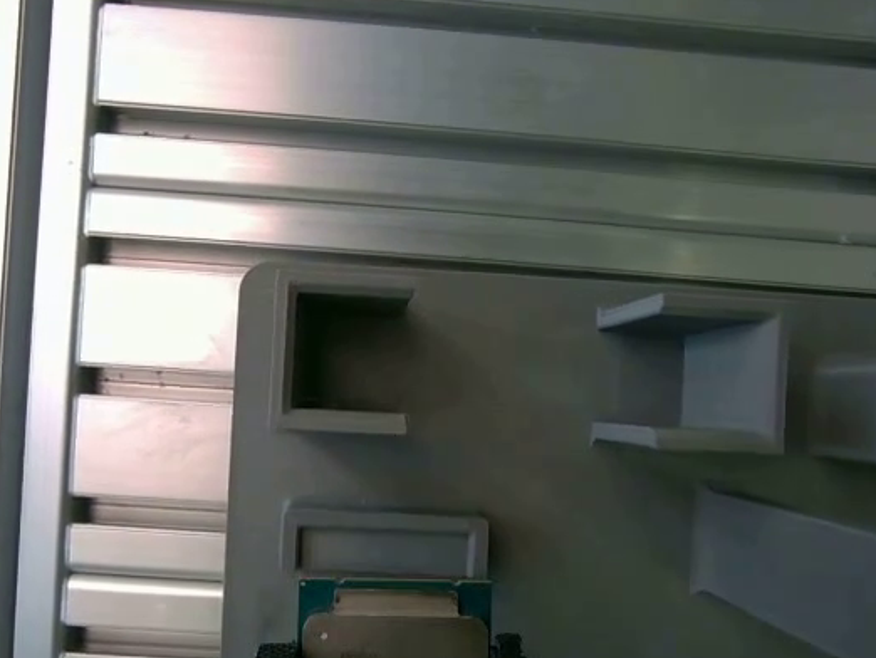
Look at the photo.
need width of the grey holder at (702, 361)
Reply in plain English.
Somewhere near 4.8 cm.
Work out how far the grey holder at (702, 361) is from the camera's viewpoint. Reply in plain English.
Close to 19.3 cm.
